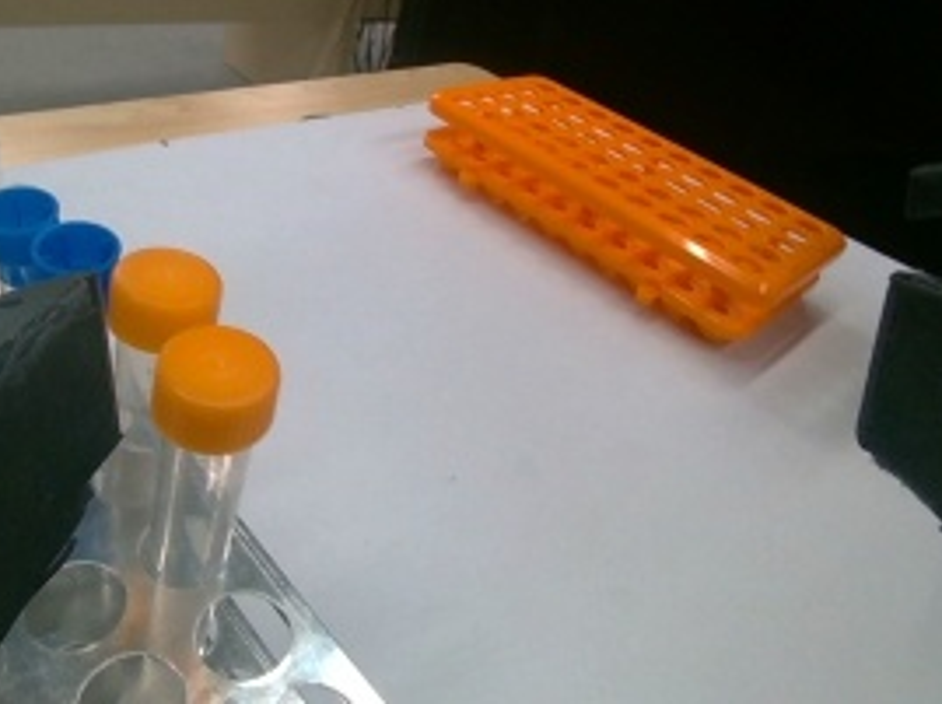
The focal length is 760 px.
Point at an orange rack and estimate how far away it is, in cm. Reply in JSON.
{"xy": [719, 253], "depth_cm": 39.0}
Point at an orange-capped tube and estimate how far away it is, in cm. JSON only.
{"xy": [218, 380], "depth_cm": 12.6}
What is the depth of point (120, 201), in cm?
40.1
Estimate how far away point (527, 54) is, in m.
1.463
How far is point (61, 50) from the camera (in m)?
2.148
